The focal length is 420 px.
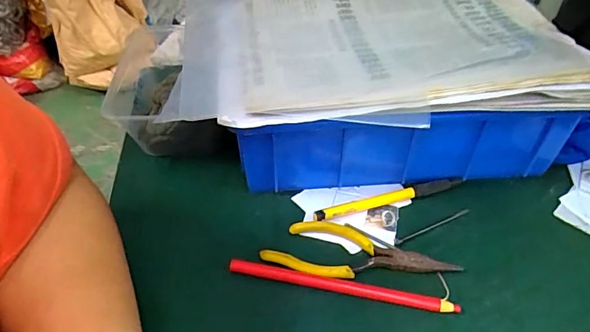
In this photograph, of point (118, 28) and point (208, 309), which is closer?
point (208, 309)

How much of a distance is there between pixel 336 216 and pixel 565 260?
0.575 ft

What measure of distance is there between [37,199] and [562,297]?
34.5 cm

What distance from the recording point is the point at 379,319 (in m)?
0.290

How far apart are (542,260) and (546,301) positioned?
34 mm

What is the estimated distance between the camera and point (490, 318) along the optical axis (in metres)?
0.291

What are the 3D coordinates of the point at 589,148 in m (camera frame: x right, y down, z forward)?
(0.262, -0.015, 0.377)

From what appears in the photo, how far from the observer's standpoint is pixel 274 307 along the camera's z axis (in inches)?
11.58

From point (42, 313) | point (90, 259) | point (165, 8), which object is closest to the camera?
point (42, 313)

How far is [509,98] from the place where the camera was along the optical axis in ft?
0.996

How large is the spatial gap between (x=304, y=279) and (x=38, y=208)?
17.5cm

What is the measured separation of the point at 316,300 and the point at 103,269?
0.141 metres

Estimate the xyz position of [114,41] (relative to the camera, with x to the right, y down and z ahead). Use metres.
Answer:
(-0.820, -0.567, 1.928)

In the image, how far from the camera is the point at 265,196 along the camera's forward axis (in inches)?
14.45

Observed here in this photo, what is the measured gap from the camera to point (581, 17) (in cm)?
33.5

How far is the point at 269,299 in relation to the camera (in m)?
0.298

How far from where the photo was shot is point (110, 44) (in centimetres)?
196.5

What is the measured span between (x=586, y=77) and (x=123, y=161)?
38.9cm

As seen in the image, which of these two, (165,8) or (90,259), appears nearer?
(90,259)

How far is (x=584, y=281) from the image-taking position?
31.0cm

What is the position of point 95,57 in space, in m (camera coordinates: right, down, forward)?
(-0.877, -0.479, 1.863)

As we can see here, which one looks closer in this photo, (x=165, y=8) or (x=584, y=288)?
(x=584, y=288)

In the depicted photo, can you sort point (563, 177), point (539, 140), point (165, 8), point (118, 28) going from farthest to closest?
point (165, 8)
point (118, 28)
point (563, 177)
point (539, 140)
